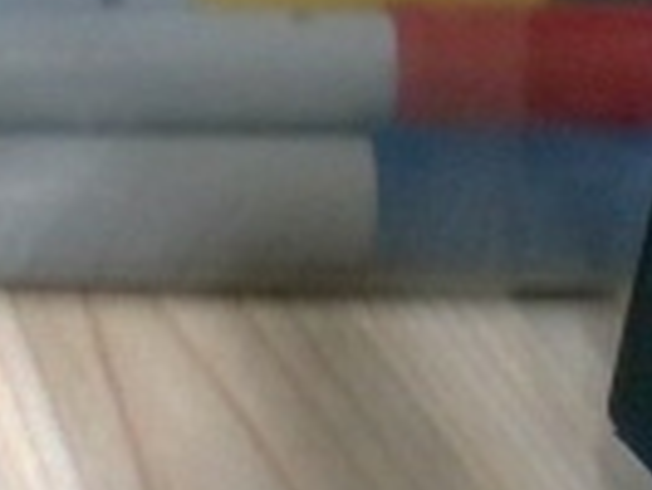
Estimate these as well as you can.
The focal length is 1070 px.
**Question:** I want to know how far point (458, 237) is from the camera. Give it in centimeters.
**Answer:** 13.1 cm

**Question:** I want to know how far point (252, 178) is from the camera. Give it in centimeters.
**Answer:** 12.4 cm

**Question:** I want to know how far point (31, 477) is from the camera. Give it in centimeters.
**Answer:** 11.5 cm

**Question:** I want to know how far point (36, 188) is from the camera. Give it in centimeters.
**Answer:** 12.0 cm

**Question:** I want to know how far point (345, 350) is from the camera. Give it in centimeters.
**Answer:** 13.0 cm

**Question:** I want to know how far point (350, 404) is from the camera. Give it in centimeters.
**Answer:** 12.7 cm

**Question:** At what distance from the camera does point (178, 149) appear? Give it in centimeters.
**Answer:** 12.3 cm

